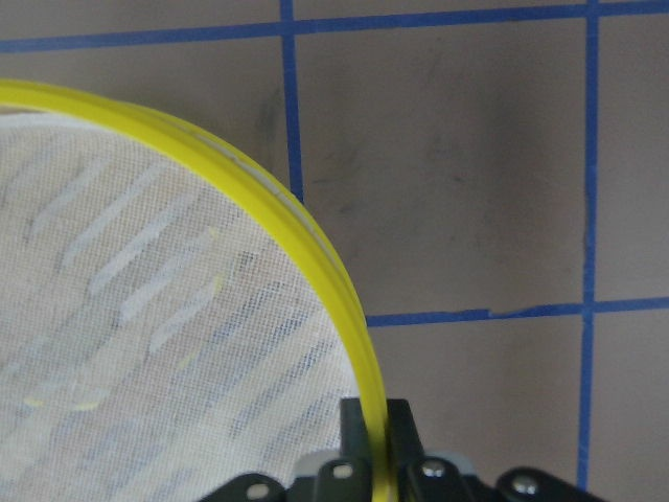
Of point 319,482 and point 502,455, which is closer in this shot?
point 319,482

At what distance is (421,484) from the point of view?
0.108 metres

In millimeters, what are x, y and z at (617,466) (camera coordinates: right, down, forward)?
(247, 196, 428)

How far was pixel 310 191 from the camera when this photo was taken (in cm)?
38.7

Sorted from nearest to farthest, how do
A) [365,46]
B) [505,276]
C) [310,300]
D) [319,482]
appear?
[319,482]
[310,300]
[365,46]
[505,276]

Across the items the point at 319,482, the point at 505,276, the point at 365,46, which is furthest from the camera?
the point at 505,276

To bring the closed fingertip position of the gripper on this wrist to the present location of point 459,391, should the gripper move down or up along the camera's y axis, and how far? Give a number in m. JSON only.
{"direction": "down", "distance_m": 0.063}

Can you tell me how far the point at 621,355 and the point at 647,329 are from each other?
3.0cm

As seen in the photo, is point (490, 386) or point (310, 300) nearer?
point (310, 300)

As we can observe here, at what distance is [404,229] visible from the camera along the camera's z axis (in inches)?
15.48

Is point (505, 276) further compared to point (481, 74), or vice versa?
point (505, 276)

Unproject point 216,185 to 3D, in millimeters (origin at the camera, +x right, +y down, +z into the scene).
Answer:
(-33, -16, 127)

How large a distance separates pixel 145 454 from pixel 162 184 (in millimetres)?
97

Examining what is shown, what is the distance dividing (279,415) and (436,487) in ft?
0.245

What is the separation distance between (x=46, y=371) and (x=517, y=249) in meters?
0.340

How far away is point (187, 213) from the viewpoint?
0.517 feet

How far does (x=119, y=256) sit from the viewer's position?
0.162m

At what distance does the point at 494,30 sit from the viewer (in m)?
0.371

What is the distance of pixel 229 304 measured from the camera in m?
0.164

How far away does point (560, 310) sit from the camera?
0.405 metres

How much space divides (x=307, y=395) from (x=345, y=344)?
0.041m

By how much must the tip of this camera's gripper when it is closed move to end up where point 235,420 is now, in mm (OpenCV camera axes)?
(-48, 1, 10)

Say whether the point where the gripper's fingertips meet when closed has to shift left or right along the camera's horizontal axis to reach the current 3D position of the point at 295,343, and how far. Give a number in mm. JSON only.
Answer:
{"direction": "left", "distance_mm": 26}

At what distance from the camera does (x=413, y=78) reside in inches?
14.79

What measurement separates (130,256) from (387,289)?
0.264 m

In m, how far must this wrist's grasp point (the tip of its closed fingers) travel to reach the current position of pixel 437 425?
0.286

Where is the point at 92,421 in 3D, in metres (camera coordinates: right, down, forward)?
(-0.089, 0.062, 0.172)
